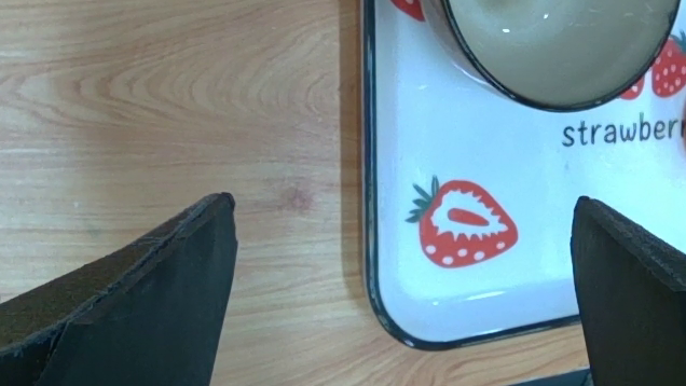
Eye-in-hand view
1. Compute the norm of the vector from pixel (482, 139) to pixel (497, 234). Use mm. A rough figure will do.
53
2. what is distance of pixel (463, 251) to the camera
Use mm. A rough figure will do.
370
3. From the camera, how far is pixel (666, 112)? Use mm. A rough figure will do.
402
4. Report the point-to-point distance between pixel (463, 251) and pixel (408, 344). Use mm. A rough figure will do.
56
5. How far is pixel (422, 269) located from pixel (627, 81)? Use mm. A rough figure will do.
138
